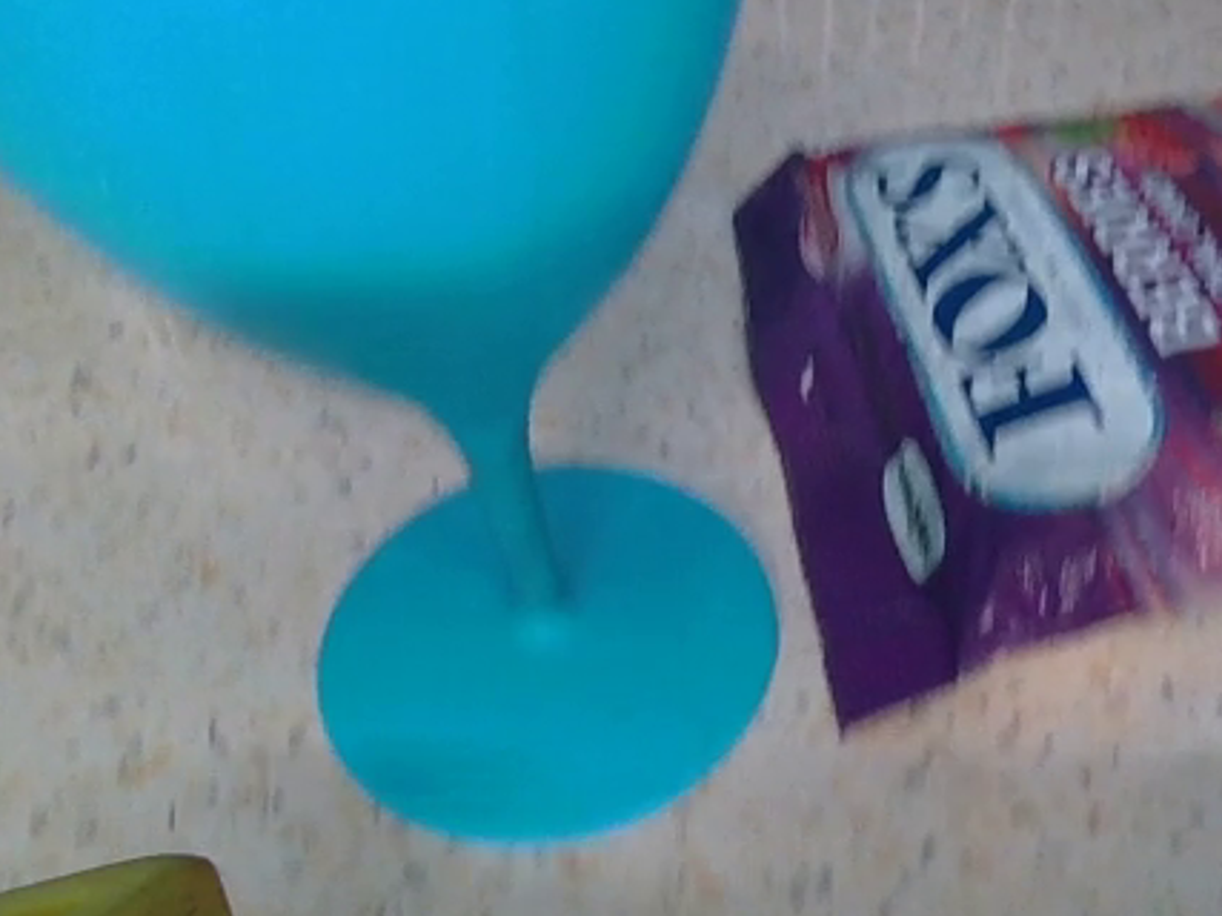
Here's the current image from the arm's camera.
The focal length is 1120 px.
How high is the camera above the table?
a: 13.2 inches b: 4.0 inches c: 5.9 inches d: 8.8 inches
c

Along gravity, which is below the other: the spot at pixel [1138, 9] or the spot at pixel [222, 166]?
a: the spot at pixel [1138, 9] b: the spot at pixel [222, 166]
a

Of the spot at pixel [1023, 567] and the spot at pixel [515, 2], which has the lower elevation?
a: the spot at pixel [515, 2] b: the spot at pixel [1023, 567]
b

